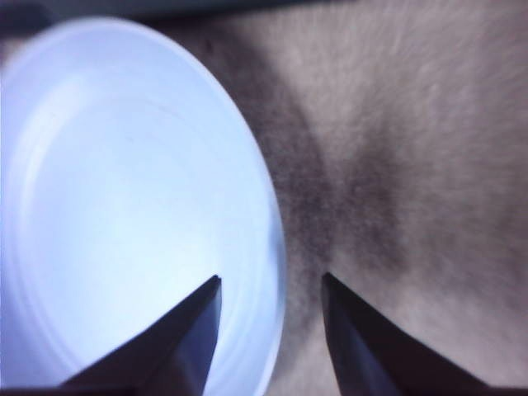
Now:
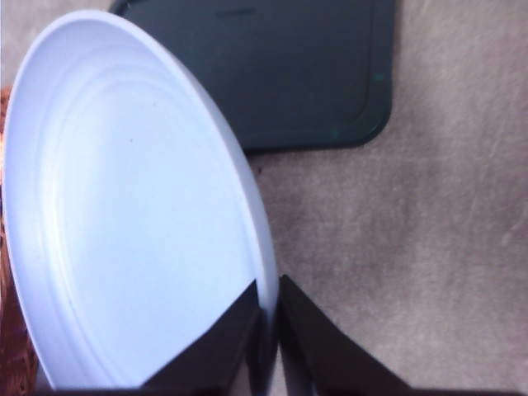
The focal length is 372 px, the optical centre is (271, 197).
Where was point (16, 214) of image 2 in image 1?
out of view
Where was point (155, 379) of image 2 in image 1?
on the gripper
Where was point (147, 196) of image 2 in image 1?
out of view
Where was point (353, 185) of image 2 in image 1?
[355, 64]
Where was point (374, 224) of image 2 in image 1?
[387, 129]
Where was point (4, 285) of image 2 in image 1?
out of view
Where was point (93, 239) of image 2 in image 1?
out of view
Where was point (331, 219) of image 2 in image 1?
[319, 122]
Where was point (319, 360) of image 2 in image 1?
on the gripper
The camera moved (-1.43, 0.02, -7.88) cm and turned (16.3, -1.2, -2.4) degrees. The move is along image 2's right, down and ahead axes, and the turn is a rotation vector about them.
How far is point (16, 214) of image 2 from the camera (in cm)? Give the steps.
In image 1: out of view, so can't triangulate
Estimated depth ≈ 21.4 cm
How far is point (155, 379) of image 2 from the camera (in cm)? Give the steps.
In image 1: it moves with the camera, so can't triangulate
Estimated depth ≈ 6.8 cm
